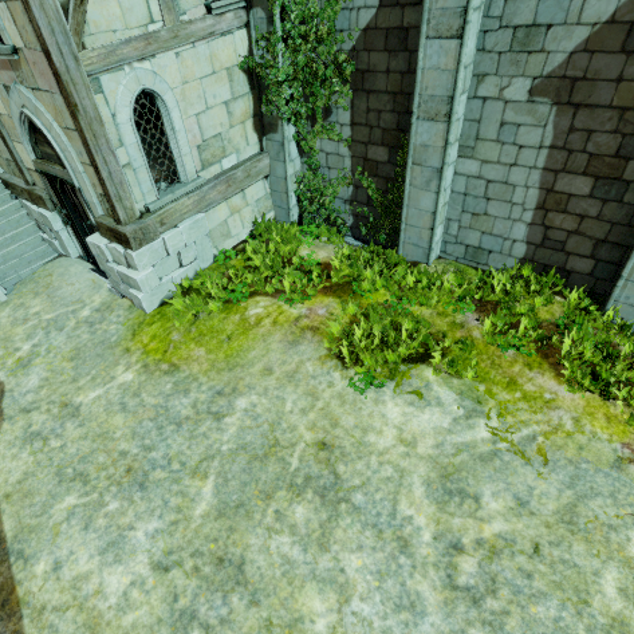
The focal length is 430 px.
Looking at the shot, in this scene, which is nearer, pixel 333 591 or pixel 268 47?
pixel 333 591

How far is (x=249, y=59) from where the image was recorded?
29.2 ft

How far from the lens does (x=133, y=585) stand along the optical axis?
4.97 m

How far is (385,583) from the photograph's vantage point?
488 cm

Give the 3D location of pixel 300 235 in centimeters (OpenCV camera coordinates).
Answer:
(-44, -189, 1021)

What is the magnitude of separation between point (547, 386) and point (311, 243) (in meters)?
5.68

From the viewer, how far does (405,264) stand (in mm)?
8854

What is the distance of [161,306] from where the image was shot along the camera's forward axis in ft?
29.8

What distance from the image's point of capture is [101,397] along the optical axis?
735 centimetres

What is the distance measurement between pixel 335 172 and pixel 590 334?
592 centimetres

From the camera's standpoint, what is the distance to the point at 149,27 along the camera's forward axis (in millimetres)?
7336

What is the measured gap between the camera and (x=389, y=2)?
7.65 m

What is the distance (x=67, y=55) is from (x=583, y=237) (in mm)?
8645

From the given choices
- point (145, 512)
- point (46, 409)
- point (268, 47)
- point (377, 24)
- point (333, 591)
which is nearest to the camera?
point (333, 591)

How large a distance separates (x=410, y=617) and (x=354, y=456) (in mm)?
2011

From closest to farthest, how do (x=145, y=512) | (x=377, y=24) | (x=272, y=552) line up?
(x=272, y=552), (x=145, y=512), (x=377, y=24)

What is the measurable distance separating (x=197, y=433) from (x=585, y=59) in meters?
7.77

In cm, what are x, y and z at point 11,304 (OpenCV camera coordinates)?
(-748, -29, 978)

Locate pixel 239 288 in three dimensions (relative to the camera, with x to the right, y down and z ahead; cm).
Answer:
(-165, -56, 880)

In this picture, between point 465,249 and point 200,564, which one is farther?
point 465,249

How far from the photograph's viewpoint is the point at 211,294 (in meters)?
9.04

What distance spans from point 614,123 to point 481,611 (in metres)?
6.65

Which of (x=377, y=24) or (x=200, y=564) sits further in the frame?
(x=377, y=24)
